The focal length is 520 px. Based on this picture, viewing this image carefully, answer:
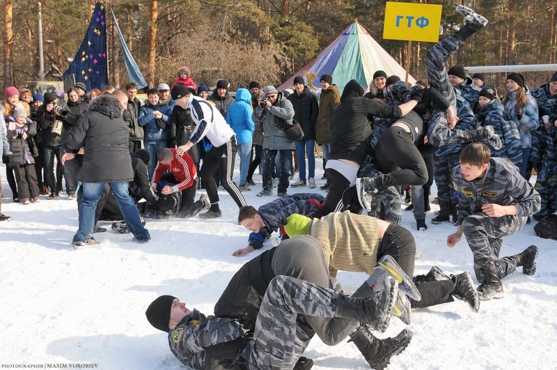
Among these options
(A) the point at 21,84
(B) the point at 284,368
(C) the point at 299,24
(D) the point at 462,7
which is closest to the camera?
(B) the point at 284,368

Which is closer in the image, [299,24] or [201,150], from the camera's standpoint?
[201,150]

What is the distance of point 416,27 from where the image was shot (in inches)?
336

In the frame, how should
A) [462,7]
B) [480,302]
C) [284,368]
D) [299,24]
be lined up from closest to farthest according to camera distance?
[284,368], [480,302], [462,7], [299,24]

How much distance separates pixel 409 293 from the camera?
2838 millimetres

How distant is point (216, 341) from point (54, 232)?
3.97 metres

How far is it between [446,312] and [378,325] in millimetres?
1308

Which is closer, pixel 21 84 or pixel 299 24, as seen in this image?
pixel 299 24

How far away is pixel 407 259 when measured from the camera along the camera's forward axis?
318 centimetres

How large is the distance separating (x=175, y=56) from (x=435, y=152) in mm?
20476

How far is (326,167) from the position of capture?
16.7 feet

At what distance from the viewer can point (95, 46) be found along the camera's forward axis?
1202 centimetres

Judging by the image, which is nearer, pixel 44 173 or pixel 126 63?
pixel 44 173

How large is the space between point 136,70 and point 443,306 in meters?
11.8

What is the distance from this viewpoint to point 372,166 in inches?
198

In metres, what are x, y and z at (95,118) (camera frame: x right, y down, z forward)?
(-1.86, -0.68, 5.22)

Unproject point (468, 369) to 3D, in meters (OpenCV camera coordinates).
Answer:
(1.07, 1.04, 2.89)

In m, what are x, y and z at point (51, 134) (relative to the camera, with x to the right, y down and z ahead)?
(-3.50, -0.77, 7.95)

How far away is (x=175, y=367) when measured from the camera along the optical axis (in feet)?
9.93

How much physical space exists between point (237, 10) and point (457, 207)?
63.6ft

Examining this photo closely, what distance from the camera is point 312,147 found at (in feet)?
27.6

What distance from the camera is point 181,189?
21.0ft

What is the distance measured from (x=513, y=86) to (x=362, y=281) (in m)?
3.52
